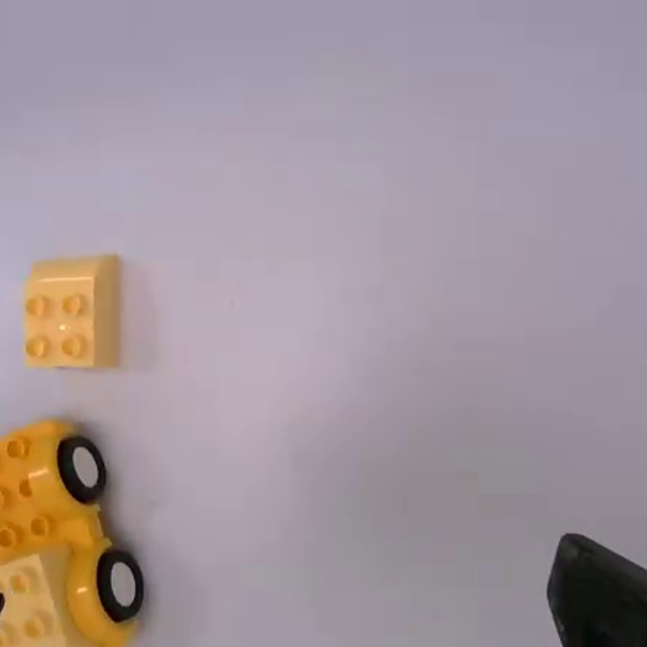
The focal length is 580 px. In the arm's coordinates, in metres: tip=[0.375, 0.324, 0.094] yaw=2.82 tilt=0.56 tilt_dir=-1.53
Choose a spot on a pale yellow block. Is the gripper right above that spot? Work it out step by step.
Pale yellow block: pixel (38, 640)
Spot straight below the gripper: (345, 471)
Error right in the image ≈ -0.108 m
Error up in the image ≈ -0.059 m
Image right, in the arm's axes = (cos(yaw), sin(yaw)) = (cos(2.82), sin(2.82)) = (-0.949, 0.316)
Image up, in the arm's axes = (-sin(yaw), cos(yaw)) = (-0.316, -0.949)
Move = error right · image right + error up · image up = -0.108 · (-0.949, 0.316) + (-0.059) · (-0.316, -0.949) = (0.121, 0.022) m
New position = tip + move = (0.375, 0.324) + (0.121, 0.022) = (0.496, 0.346) m
Distance to move = √(0.121² + 0.022²) = 0.123 m
Lined up (within 0.02 m)? 0.123 ≥ 0.02, so no
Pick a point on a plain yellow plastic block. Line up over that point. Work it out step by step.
Plain yellow plastic block: pixel (71, 294)
Spot straight below the gripper: (345, 471)
Error right in the image ≈ -0.104 m
Error up in the image ≈ 0.070 m
Image right, in the arm's axes = (cos(yaw), sin(yaw)) = (cos(2.82), sin(2.82)) = (-0.949, 0.316)
Image up, in the arm's axes = (-sin(yaw), cos(yaw)) = (-0.316, -0.949)
Move = error right · image right + error up · image up = -0.104 · (-0.949, 0.316) + 0.070 · (-0.316, -0.949) = (0.077, -0.099) m
New position = tip + move = (0.375, 0.324) + (0.077, -0.099) = (0.452, 0.225) m
Distance to move = √(0.077² + (-0.099)²) = 0.125 m
Lined up already (within 0.02 m)? 0.125 ≥ 0.02, so no
